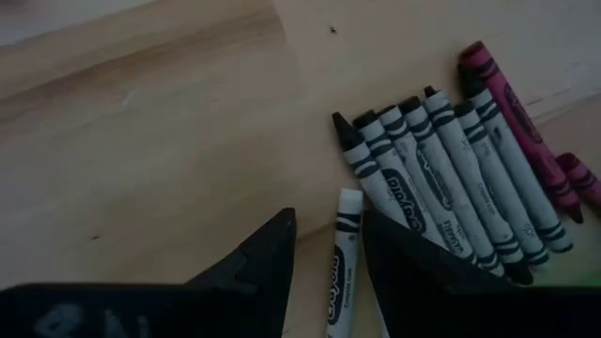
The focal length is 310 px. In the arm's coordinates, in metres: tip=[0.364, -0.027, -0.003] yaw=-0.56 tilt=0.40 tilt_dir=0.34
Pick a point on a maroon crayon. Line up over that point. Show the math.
Maroon crayon: pixel (585, 182)
Where the gripper would land: (328, 223)
Gap right in the picture ~ 0.113 m
Gap up in the picture ~ 0.013 m
Picture right, in the arm's axes = (cos(yaw), sin(yaw)) = (cos(-0.56), sin(-0.56)) = (0.847, -0.531)
Picture up, in the arm's axes = (-sin(yaw), cos(yaw)) = (0.531, 0.847)
Move = gap right * picture right + gap up * picture up = 0.113 * (0.847, -0.531) + 0.013 * (0.531, 0.847) = (0.103, -0.049) m
New position = tip + move = (0.364, -0.027) + (0.103, -0.049) = (0.467, -0.076) m
Length of the move = sqrt(0.103**2 + (-0.049)**2) = 0.114 m
Lined up before moving (within 0.02 m)? 0.114 >= 0.02, so no
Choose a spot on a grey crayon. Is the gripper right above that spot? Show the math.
Grey crayon: pixel (503, 192)
Where the gripper would land: (328, 223)
Gap right in the picture ~ 0.070 m
Gap up in the picture ~ 0.010 m
Picture right, in the arm's axes = (cos(yaw), sin(yaw)) = (cos(-0.56), sin(-0.56)) = (0.847, -0.531)
Picture up, in the arm's axes = (-sin(yaw), cos(yaw)) = (0.531, 0.847)
Move = gap right * picture right + gap up * picture up = 0.070 * (0.847, -0.531) + 0.010 * (0.531, 0.847) = (0.065, -0.029) m
New position = tip + move = (0.364, -0.027) + (0.065, -0.029) = (0.429, -0.056) m
Length of the move = sqrt(0.065**2 + (-0.029)**2) = 0.071 m
Lined up (within 0.02 m)? 0.071 >= 0.02, so no
